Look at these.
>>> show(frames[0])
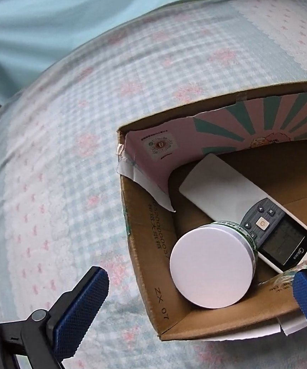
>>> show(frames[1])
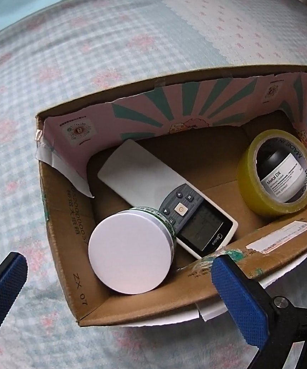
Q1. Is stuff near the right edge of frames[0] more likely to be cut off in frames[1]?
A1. No

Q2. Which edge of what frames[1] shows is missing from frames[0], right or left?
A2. Right

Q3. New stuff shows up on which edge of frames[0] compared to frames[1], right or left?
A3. Left

